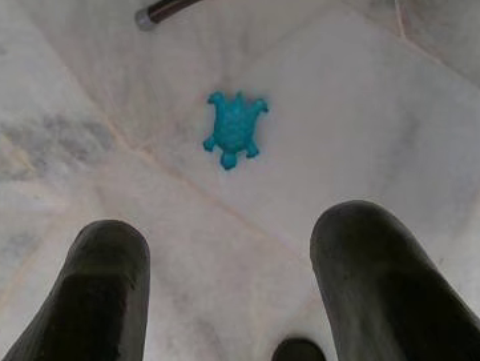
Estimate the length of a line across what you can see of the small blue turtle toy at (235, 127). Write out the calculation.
Actual size ≈ 9.2 cm
Edges: (231, 169), (239, 92)
Size in the image = √((239 - 231)² + (169 - 92)²) = 77 px
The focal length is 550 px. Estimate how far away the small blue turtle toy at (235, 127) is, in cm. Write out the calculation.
Distance from the camera = focal length · actual size / size in the image = 550 · 9.2 / 77 = 65.7 cm
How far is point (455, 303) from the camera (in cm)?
8.2
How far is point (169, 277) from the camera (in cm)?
65.7
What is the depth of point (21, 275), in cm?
67.4
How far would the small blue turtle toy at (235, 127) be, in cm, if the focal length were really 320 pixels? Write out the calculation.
Distance from the camera = focal length · actual size / size in the image = 320 · 9.2 / 77 = 38.2 cm
